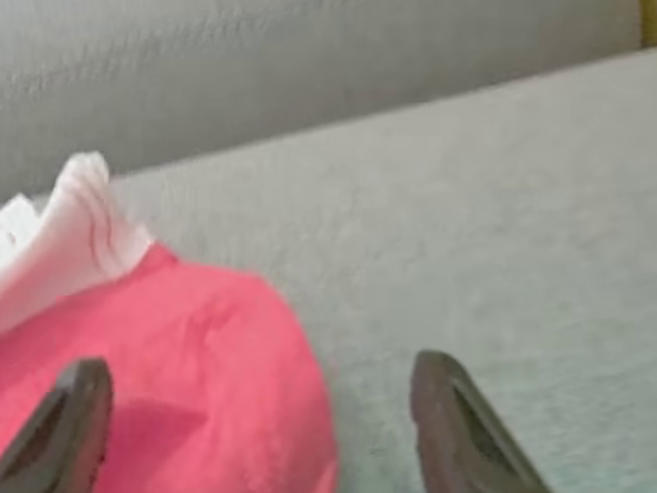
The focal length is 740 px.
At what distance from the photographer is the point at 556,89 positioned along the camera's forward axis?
24.1 centimetres

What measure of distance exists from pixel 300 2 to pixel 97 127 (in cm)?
11.7

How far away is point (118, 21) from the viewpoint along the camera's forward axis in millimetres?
363

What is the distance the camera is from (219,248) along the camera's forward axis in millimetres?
196

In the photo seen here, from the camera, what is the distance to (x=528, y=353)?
161mm

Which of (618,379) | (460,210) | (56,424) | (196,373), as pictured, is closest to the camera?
(56,424)

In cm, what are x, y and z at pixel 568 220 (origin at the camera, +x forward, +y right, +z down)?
(19.2, 5.9, -0.6)

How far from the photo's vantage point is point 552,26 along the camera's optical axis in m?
0.41

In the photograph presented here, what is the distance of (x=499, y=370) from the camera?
158 mm

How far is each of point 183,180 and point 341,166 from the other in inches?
1.87

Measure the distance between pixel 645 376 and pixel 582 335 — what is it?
0.049 feet

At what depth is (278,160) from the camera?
22.6 centimetres

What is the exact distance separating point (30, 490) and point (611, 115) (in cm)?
19.9

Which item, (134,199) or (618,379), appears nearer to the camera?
(618,379)

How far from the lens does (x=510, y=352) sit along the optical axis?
0.16 metres

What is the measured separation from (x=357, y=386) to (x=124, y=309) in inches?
2.07

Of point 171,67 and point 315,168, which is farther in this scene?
point 171,67

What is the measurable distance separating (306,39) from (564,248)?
0.23 m

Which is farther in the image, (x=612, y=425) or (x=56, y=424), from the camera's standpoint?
(x=612, y=425)

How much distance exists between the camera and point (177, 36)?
14.39 inches

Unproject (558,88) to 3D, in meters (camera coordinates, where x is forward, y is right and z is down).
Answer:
(0.241, 0.069, -0.048)

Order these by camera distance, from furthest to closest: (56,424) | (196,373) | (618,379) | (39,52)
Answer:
(39,52) > (618,379) > (196,373) > (56,424)

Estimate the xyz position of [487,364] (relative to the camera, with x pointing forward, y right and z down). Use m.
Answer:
(0.160, 0.033, 0.025)
